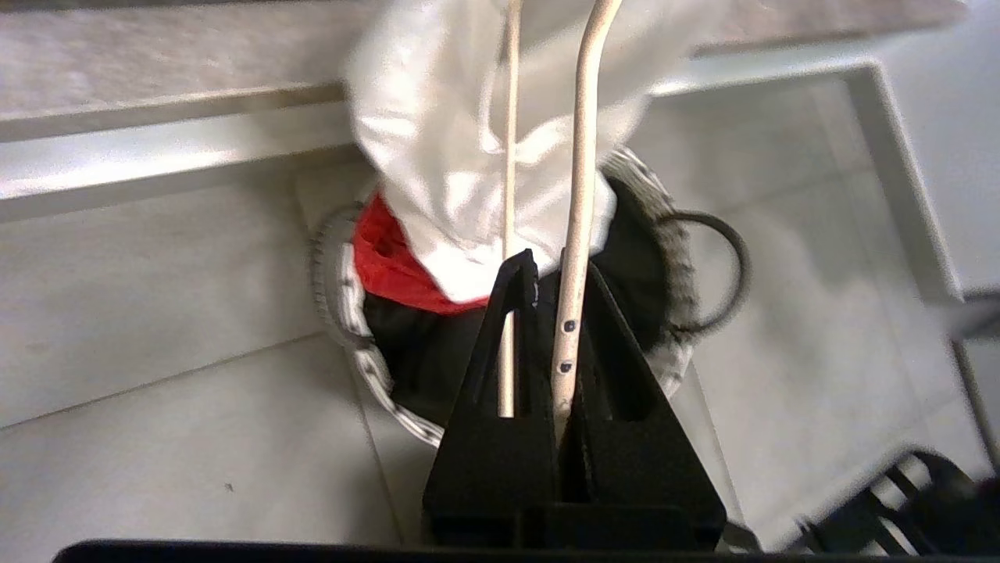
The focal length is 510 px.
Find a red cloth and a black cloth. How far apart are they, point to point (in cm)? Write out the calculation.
Red cloth: at (397, 280), depth ≈ 47.8 cm
Black cloth: at (425, 341), depth ≈ 48.8 cm
Gap across the image ≈ 6.3 cm
Depth gap = 48.8 - 47.8 = 1.0 cm
Straight-line distance = √(gap across the image² + depth gap²) = √(6.3² + 1.0²) = 6.4 cm
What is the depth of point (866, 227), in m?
1.292
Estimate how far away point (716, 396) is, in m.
1.029
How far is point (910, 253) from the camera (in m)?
1.292
